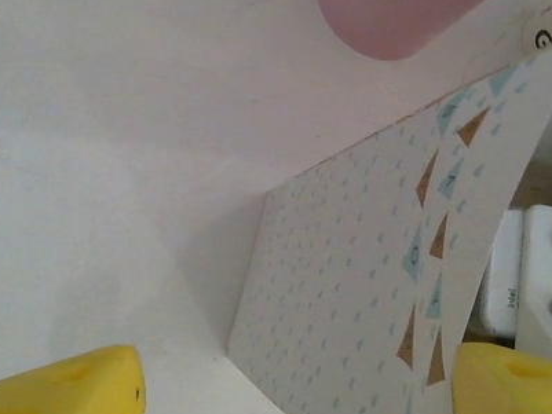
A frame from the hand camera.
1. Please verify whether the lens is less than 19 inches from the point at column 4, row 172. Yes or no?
yes
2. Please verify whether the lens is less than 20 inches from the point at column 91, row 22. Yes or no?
yes
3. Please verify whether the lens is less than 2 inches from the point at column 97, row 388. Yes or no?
no
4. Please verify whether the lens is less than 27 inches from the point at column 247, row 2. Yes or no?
yes
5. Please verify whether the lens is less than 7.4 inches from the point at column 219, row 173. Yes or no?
no
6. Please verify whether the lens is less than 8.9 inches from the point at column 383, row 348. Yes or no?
yes
